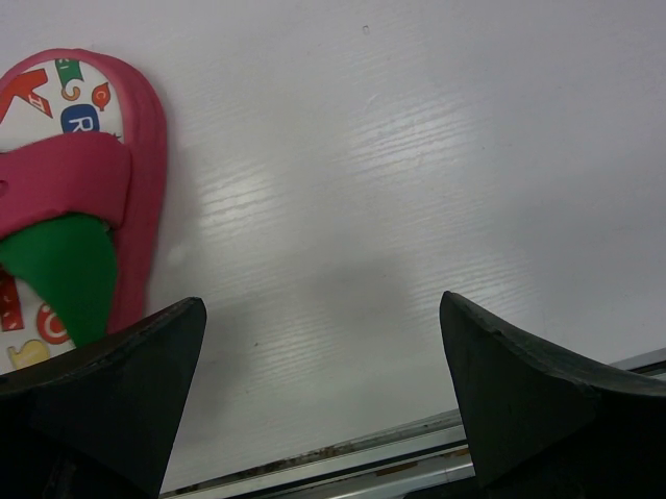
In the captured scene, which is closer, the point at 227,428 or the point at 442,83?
the point at 442,83

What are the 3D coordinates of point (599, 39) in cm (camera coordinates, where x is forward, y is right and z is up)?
(23.6, 15.5, 12.2)

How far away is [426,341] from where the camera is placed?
25.3 centimetres

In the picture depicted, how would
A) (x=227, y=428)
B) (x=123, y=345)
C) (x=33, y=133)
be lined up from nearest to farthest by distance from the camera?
(x=123, y=345)
(x=33, y=133)
(x=227, y=428)

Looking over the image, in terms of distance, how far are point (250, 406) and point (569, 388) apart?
0.754 ft

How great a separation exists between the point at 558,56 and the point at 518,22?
0.100 feet

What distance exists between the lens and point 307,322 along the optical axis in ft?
0.843

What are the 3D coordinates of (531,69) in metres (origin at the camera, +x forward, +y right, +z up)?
(0.239, 0.116, 0.106)

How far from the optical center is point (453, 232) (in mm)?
248

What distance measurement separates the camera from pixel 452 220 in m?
0.248

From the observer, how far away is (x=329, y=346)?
257mm

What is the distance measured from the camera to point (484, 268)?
0.248 metres

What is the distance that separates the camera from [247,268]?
0.257 metres

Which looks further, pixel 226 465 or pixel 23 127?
pixel 226 465

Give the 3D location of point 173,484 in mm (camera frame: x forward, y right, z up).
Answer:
(270, -106, -157)

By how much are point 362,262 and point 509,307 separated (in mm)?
94

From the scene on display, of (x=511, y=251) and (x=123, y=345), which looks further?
(x=511, y=251)

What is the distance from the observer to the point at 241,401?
263mm

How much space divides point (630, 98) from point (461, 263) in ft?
0.447

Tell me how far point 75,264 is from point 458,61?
23.3 cm

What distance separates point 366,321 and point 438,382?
0.059 metres

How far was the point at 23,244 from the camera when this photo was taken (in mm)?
186

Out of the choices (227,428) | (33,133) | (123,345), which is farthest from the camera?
(227,428)
